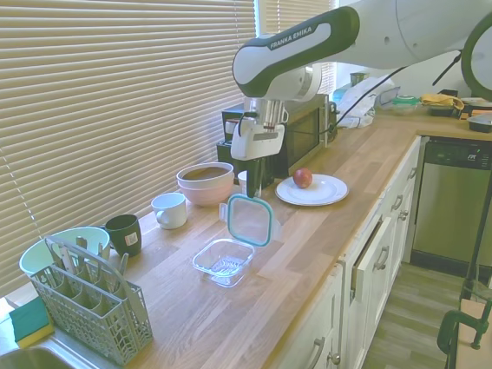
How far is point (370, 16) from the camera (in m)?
0.467
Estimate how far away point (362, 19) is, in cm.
47.1
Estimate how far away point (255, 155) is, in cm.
74.5
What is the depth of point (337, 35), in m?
0.480
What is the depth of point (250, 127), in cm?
69.4
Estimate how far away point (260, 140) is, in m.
0.751
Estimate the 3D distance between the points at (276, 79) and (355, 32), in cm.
15.9
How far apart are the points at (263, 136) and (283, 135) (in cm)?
10.2
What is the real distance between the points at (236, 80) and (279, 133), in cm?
24.2
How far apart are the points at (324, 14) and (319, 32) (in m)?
0.025
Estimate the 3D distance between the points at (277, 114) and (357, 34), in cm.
28.8
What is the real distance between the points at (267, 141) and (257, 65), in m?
0.227
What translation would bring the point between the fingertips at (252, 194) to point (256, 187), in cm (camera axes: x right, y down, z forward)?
0.9, -1.8, -2.0
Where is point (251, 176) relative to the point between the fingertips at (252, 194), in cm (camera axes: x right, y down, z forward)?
-0.3, -4.2, -2.5
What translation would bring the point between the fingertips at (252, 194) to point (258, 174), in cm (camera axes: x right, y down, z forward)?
1.3, -4.8, -2.7
